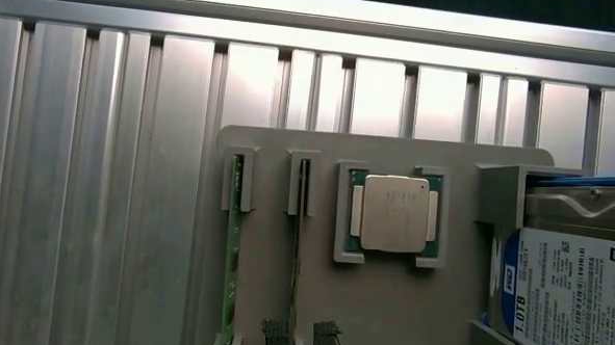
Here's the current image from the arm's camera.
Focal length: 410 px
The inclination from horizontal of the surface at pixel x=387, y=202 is 2 deg.
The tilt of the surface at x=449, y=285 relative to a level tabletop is 1 deg.
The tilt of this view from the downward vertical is 6 deg.
